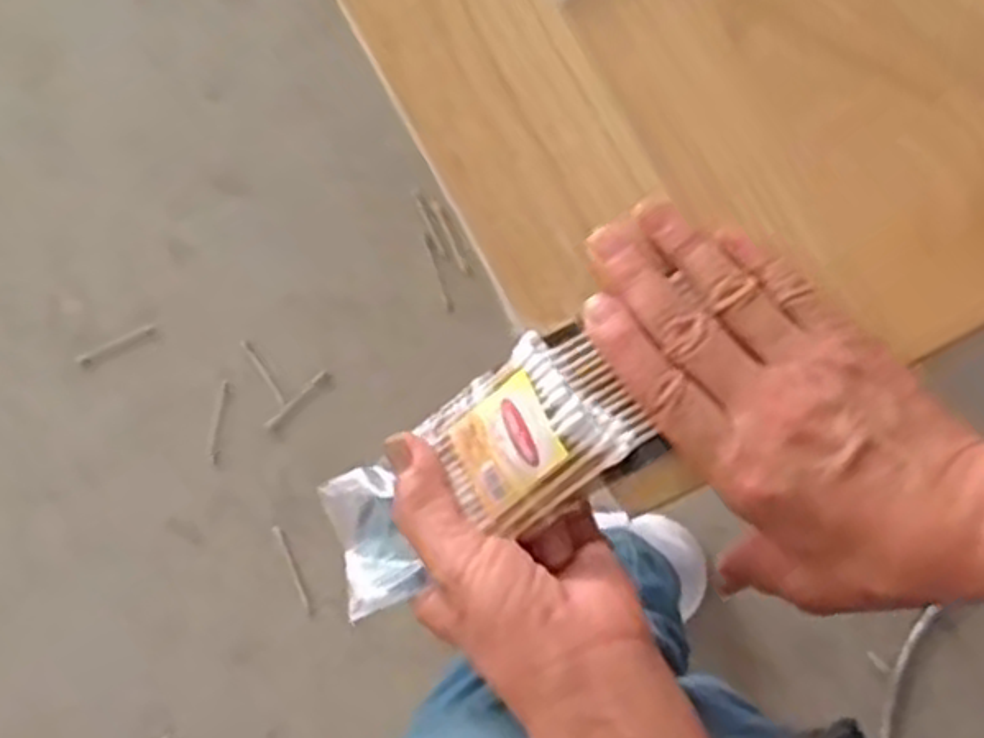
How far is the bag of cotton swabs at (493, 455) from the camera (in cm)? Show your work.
Edge pixels: (348, 617), (655, 427)
Real span ≈ 14.1 cm
Span in pixels = √((655 − 348)² + (617 − 427)²) = 361 px
Focal length ≈ 1050 px
Distance = focal length × real span / span in pixels = 1050 × 14.1 / 361 = 41.0 cm
